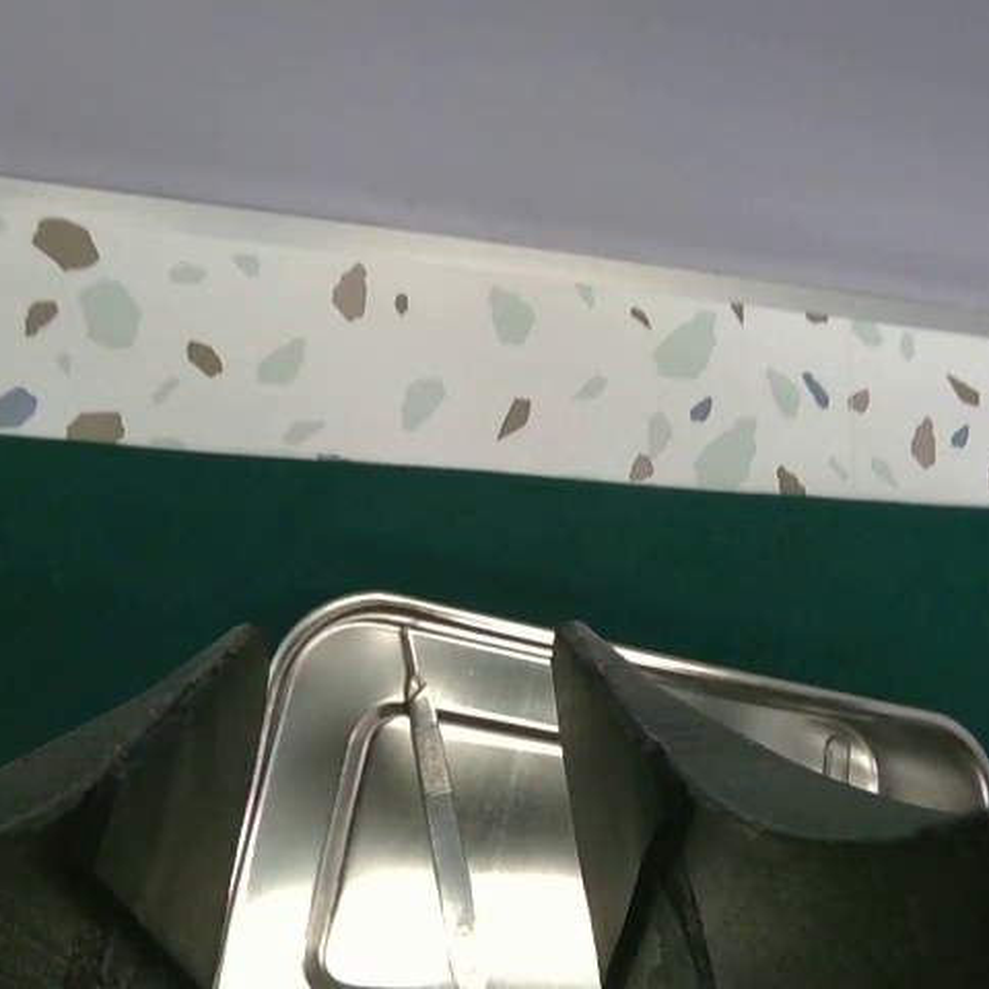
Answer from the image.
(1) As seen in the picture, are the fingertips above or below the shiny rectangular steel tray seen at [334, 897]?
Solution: The fingertips appear above the shiny rectangular steel tray seen at [334, 897] in the picture.
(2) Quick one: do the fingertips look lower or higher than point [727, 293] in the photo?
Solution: The fingertips are lower in the photo.
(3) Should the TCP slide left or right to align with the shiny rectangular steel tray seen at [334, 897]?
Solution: Left, judging by the image.
